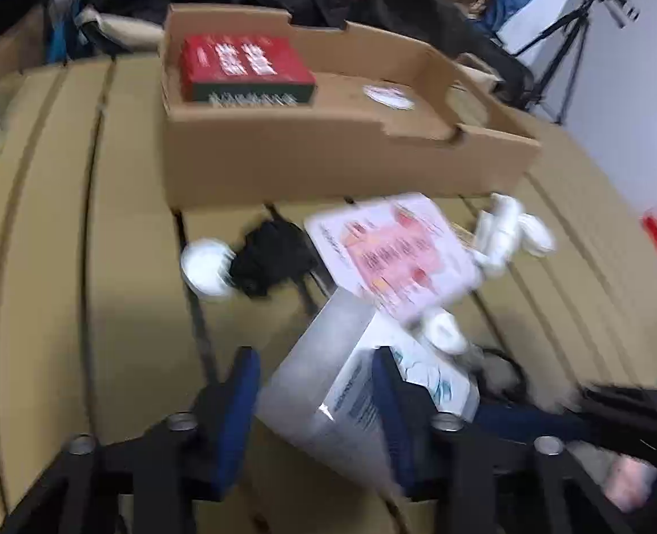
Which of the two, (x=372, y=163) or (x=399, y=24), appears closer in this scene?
(x=372, y=163)

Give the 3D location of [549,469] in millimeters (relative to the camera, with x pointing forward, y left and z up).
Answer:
(58, -51, -45)

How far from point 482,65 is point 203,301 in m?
0.767

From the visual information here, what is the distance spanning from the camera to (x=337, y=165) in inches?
8.18

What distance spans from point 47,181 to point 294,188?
0.172m

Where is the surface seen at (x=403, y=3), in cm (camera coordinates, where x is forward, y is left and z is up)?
(41.2, -11.7, 39.4)

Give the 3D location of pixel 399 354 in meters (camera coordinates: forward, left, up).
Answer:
(0.128, -0.027, -0.033)

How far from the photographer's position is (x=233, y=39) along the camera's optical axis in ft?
0.919

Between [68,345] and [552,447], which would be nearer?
[552,447]

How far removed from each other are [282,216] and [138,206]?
0.297 feet

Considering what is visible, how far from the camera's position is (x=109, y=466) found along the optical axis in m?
0.060

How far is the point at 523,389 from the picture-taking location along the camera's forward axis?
175 mm

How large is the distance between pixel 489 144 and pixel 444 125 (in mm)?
148

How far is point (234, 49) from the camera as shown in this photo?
0.270m

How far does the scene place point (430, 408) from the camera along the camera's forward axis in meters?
0.087

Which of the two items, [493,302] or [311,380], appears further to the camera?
[493,302]

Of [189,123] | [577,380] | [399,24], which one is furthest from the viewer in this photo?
[399,24]

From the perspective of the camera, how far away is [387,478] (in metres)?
0.112

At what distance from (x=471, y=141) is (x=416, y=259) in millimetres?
104

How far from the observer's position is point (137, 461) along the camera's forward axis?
0.194ft

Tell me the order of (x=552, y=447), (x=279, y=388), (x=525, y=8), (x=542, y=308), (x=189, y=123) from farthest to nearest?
(x=525, y=8), (x=542, y=308), (x=189, y=123), (x=279, y=388), (x=552, y=447)

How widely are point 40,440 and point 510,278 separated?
12.54 inches

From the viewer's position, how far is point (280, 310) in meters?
0.180
